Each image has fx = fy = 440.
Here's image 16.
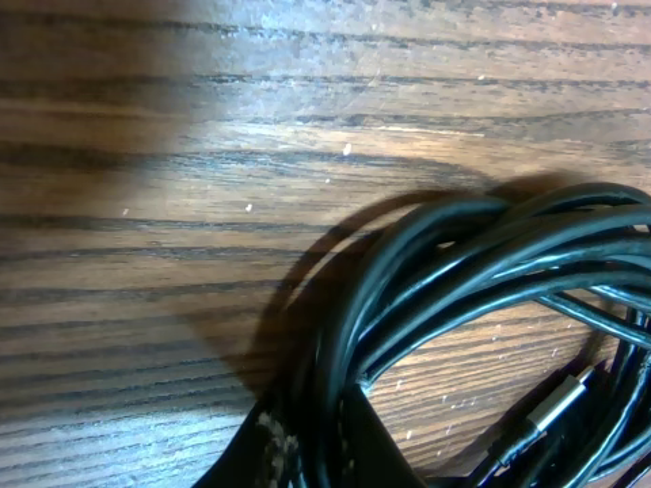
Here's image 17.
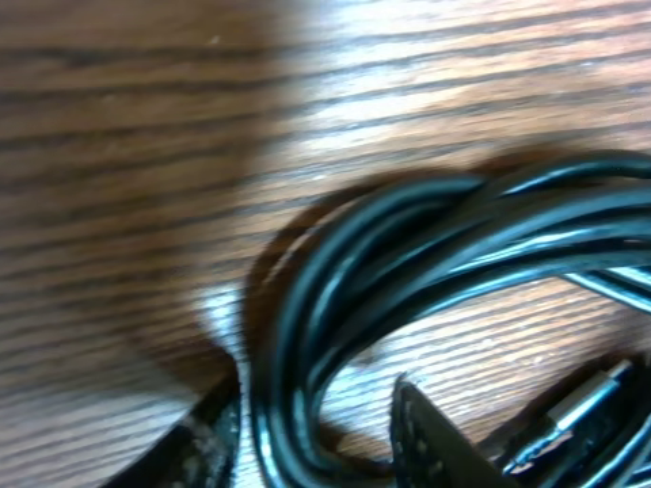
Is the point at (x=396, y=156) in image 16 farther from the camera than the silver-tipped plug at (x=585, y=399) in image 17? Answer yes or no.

no

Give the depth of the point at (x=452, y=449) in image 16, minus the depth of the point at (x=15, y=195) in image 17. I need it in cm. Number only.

7.4

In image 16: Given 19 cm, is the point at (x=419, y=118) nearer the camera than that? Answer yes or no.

yes

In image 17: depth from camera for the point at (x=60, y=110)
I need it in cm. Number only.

6.1

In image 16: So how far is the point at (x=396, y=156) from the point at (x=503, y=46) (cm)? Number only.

2.8

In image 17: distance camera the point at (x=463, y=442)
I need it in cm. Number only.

6.6

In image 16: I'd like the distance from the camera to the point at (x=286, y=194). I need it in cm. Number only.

7.6

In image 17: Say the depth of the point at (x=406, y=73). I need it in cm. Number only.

7.3

